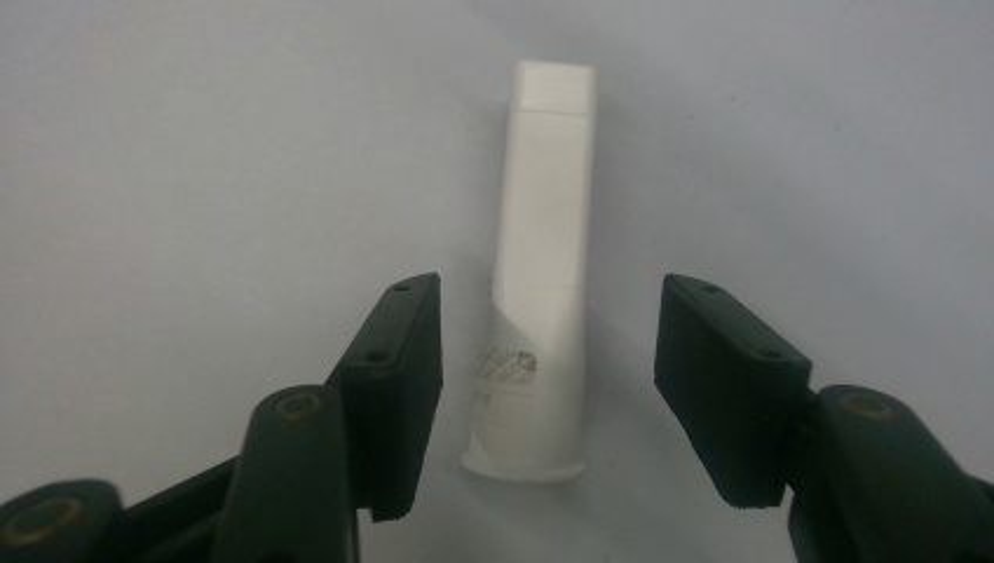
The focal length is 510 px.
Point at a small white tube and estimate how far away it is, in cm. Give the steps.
Location: (523, 451)
Opposite edges: (522, 479), (535, 62)
Size in pixels = sqrt((535 - 522)^2 + (479 - 62)^2) = 417 px
Physical size: about 8.7 cm
Depth = focal length * physical size / size in pixels = 510 * 8.7 / 417 = 10.6 cm
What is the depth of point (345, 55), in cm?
13.2
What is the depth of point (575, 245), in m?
0.106
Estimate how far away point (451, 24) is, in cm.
13.3
